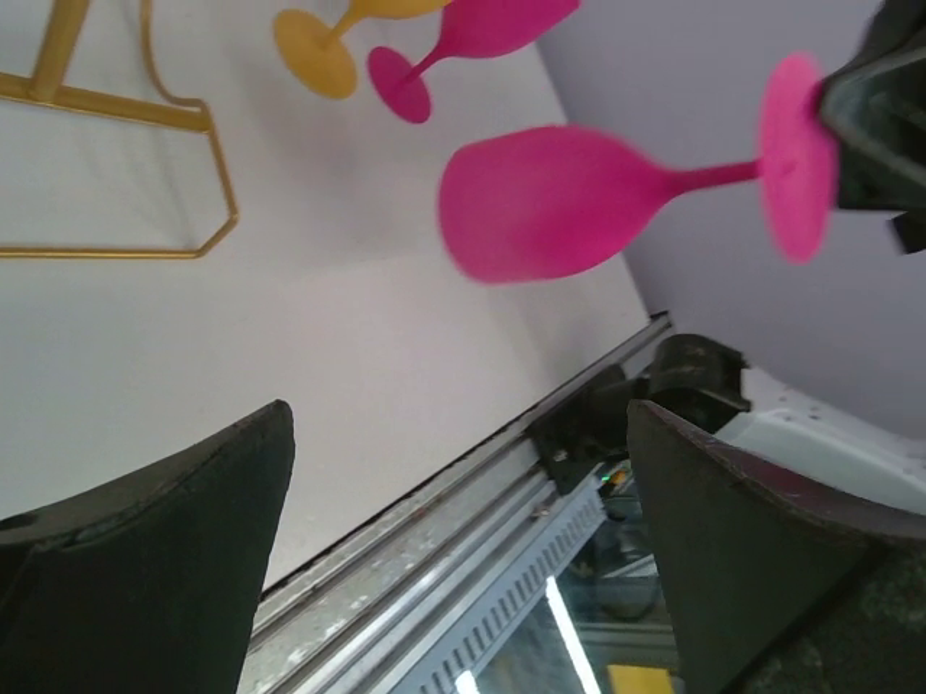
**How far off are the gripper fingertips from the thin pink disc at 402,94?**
43.7 cm.

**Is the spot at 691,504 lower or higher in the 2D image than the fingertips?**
Lower.

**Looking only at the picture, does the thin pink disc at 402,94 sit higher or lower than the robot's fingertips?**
Higher.

